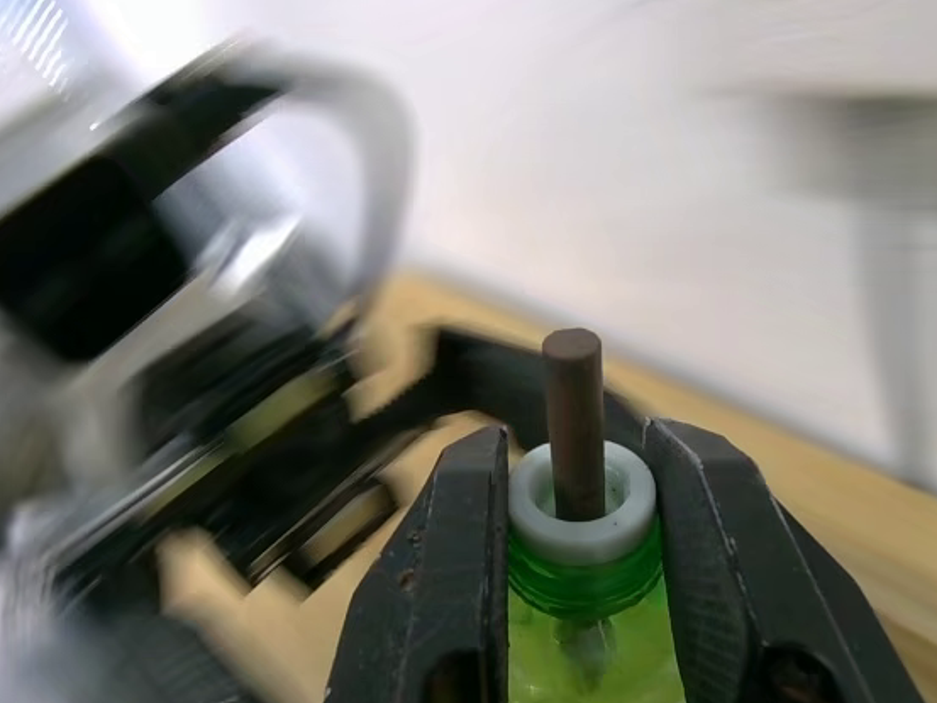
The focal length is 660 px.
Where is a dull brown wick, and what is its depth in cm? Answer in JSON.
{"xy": [573, 414], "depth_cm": 8.0}
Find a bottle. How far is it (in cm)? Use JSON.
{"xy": [598, 690], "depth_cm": 9.2}
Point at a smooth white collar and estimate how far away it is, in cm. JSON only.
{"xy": [583, 541], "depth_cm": 8.3}
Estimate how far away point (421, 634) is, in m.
0.060
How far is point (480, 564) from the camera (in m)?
0.067
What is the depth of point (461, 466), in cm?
8.5
